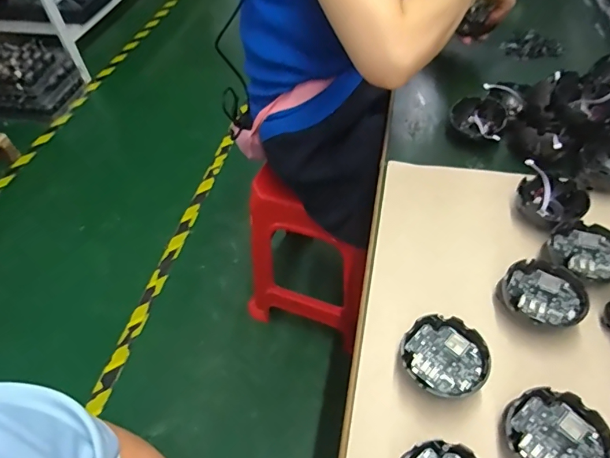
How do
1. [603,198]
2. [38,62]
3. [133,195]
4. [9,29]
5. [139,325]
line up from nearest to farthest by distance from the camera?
1. [603,198]
2. [139,325]
3. [133,195]
4. [38,62]
5. [9,29]

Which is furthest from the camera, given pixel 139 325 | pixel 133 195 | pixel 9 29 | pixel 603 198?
pixel 9 29

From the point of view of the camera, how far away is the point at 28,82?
1.804 m

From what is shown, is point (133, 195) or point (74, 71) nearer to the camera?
point (133, 195)

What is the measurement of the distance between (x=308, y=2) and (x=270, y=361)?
89.8 cm

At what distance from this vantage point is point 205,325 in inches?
50.50

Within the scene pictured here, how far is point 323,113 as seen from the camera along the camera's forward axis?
2.410 ft

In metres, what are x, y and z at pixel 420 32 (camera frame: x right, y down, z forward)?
(0.132, -0.224, 0.493)

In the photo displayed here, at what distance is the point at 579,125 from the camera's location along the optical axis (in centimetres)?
51.1

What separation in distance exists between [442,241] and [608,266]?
0.157m

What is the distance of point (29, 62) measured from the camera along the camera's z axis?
1.846 m

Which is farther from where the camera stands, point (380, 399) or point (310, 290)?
point (310, 290)

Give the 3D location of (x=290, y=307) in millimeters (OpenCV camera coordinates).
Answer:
(-38, 206, 1128)

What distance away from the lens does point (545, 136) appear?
1.695ft

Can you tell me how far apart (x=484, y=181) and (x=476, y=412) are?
28.2 cm

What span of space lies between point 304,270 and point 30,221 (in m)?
1.070

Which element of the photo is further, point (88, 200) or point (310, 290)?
point (88, 200)

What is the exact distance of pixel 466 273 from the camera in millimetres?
458

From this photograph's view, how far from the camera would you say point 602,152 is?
525 mm

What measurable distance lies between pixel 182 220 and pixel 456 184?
1185 millimetres

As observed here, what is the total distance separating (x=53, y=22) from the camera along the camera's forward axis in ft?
6.650

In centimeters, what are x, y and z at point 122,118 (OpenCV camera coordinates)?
(-81.7, -49.3, 193.7)

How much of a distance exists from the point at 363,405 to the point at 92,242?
1.369 m
